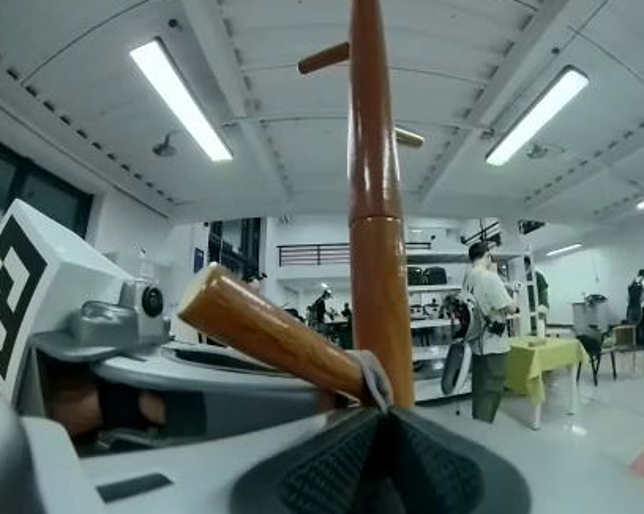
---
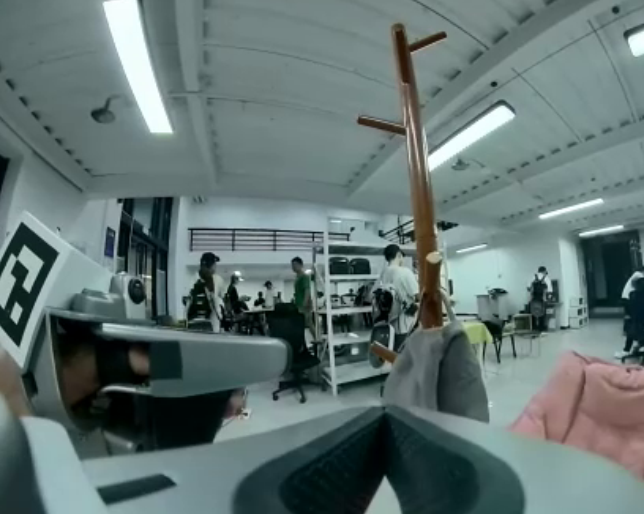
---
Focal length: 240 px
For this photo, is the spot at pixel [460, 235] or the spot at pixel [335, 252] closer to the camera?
The spot at pixel [335, 252].

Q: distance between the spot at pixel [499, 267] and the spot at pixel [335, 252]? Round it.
Approx. 3.6 m.

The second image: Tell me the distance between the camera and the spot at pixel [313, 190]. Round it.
Approx. 3.4 m.

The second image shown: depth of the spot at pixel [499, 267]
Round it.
Approx. 4.0 m.

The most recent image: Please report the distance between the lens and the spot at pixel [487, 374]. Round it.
Approx. 2.3 m.

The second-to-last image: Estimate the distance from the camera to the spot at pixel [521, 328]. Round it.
Approx. 2.4 m.

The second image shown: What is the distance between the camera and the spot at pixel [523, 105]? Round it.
Approx. 1.5 m.

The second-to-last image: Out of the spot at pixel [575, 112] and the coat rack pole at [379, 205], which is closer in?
The coat rack pole at [379, 205].

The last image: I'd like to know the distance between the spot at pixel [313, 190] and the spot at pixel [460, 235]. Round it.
Approx. 3.2 m.

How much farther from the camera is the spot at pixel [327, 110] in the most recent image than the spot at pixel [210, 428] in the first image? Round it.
2.0 m.

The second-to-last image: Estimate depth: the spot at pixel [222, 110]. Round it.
Approx. 1.9 m.

